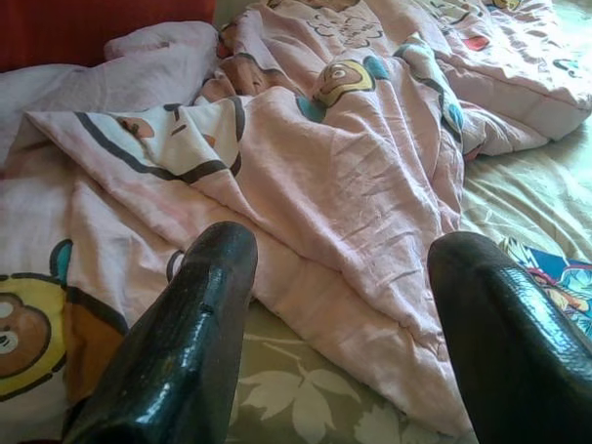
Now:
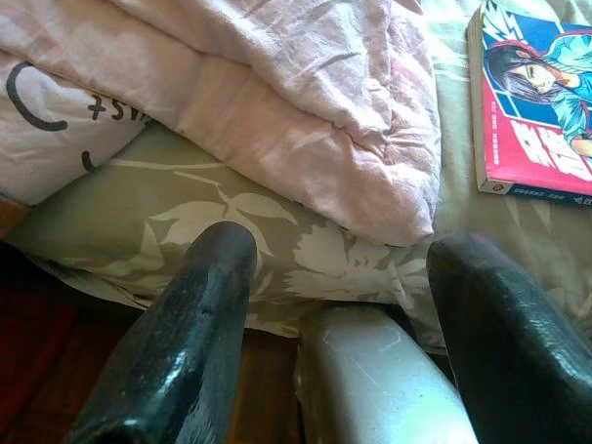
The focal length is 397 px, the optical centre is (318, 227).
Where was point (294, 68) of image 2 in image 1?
[374, 279]
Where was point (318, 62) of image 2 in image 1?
[391, 277]
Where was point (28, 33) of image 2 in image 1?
[187, 233]
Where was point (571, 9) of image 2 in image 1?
[573, 247]
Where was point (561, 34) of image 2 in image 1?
[568, 267]
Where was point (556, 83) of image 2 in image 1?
[569, 305]
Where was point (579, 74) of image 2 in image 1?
[587, 300]
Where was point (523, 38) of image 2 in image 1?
[539, 267]
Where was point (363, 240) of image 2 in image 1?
[416, 425]
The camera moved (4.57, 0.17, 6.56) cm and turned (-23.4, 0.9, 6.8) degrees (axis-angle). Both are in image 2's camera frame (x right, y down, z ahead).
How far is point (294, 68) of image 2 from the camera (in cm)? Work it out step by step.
In image 1: (374, 279)
Lens distortion: small
Without the rotation = (374, 279) rotated by (23.4, -0.9, -6.8) degrees = (365, 107)
Disparity in x = 365 − 294 = 71 px
Pixels from centre = 365 − 318 = 47 px
Depth = (focal length × move right − pixels from centre × move ahead) / disparity = (397 × 4.57 − 47 × 6.56) / 71 = (1814.29 − 308.32) / 71 = 1505.97 / 71 = 21.2 cm
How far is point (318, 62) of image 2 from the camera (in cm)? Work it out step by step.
In image 1: (391, 277)
Lens distortion: small
Without the rotation = (391, 277) rotated by (23.4, -0.9, -6.8) degrees = (383, 103)
Disparity in x = 383 − 318 = 65 px
Pixels from centre = 383 − 318 = 65 px
Depth = (focal length × move right − pixels from centre × move ahead) / disparity = (397 × 4.57 − 65 × 6.56) / 65 = (1814.29 − 426.4) / 65 = 1387.89 / 65 = 21.4 cm
